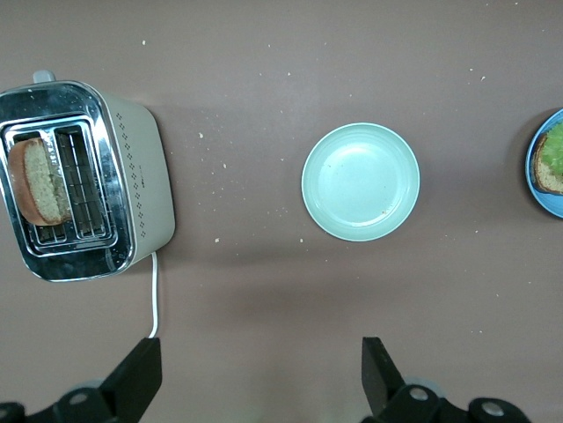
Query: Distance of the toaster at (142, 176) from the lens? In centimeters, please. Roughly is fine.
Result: 48cm
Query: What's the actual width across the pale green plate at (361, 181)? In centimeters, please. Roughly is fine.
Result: 20cm
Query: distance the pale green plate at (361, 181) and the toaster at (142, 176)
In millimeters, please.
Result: 350mm
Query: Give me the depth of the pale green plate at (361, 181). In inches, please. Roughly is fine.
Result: 23in
